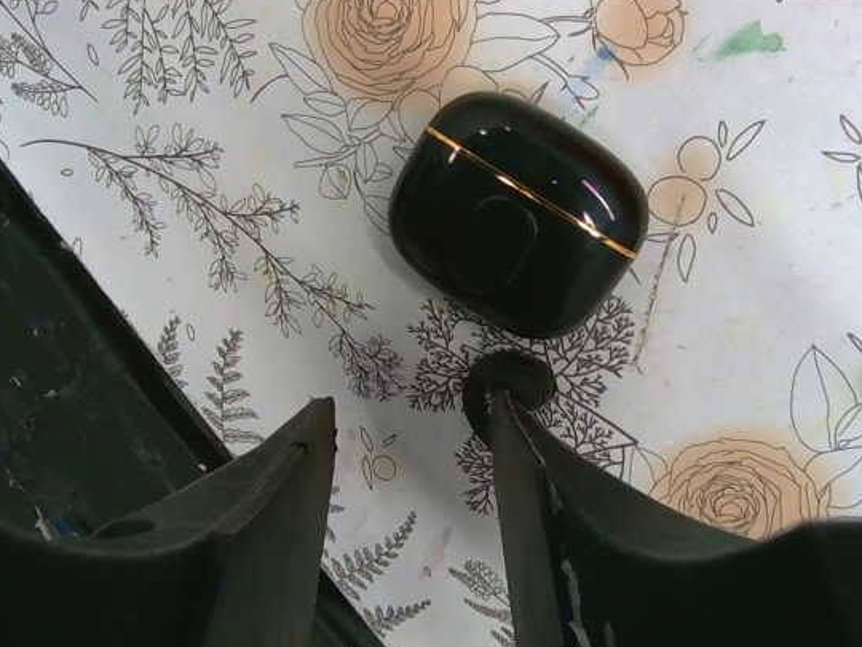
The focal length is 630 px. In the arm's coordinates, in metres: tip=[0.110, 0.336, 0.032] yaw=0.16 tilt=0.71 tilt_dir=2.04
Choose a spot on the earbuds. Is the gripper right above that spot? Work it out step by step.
Earbuds: at (506, 374)
Spot straight below the gripper: (432, 390)
Gap right in the image ≈ 0.021 m
Gap up in the image ≈ 0.008 m
Image right, in the arm's axes = (cos(yaw), sin(yaw)) = (cos(0.16), sin(0.16)) = (0.987, 0.159)
Image up, in the arm's axes = (-sin(yaw), cos(yaw)) = (-0.159, 0.987)
Move = gap right · image right + gap up · image up = 0.021 · (0.987, 0.159) + 0.008 · (-0.159, 0.987) = (0.019, 0.011) m
Goal = tip + move = (0.110, 0.336) + (0.019, 0.011) = (0.129, 0.347) m
Length of the move = √(0.019² + 0.011²) = 0.022 m
Lined up (within 0.02 m)? 0.022 ≥ 0.02, so no
